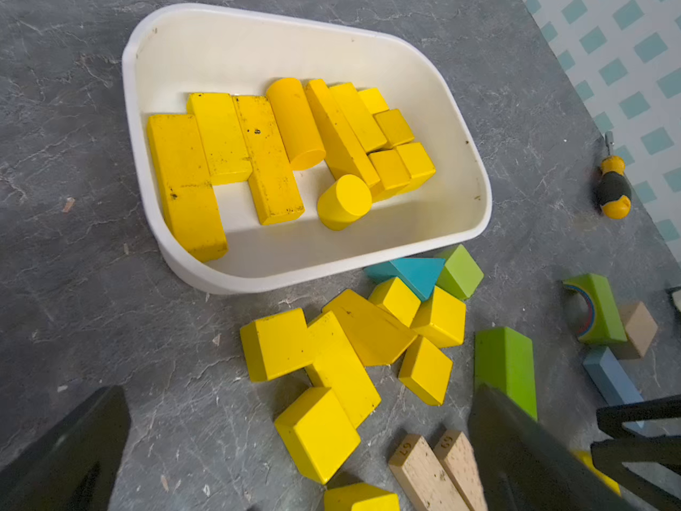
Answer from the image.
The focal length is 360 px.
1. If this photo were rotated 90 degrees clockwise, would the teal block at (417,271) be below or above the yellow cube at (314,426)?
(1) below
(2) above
(1)
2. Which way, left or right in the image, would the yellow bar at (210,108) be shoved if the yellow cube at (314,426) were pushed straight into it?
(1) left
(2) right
(1)
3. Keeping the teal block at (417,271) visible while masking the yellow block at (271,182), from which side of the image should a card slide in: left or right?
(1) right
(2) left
(2)
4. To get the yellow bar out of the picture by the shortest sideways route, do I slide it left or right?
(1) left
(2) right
(1)
